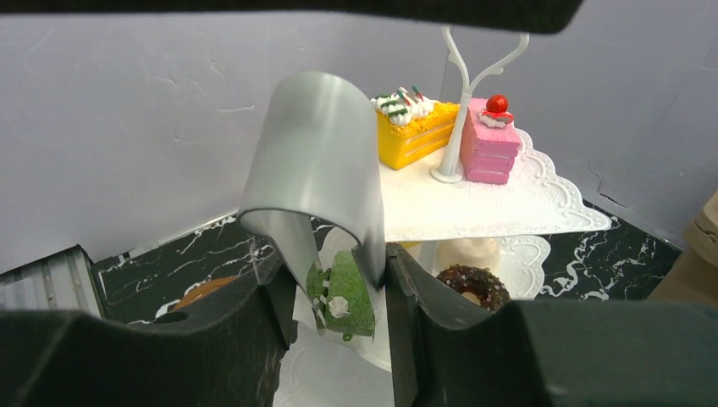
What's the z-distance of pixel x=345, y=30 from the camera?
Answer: 59.4 cm
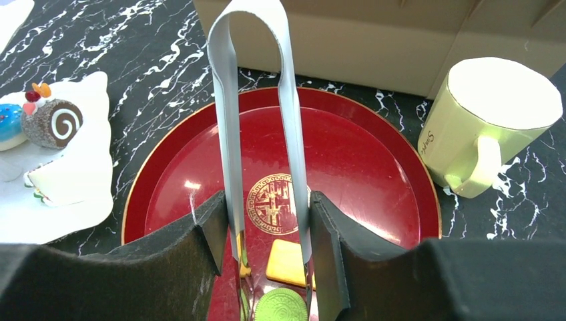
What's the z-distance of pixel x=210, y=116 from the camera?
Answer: 35.9 cm
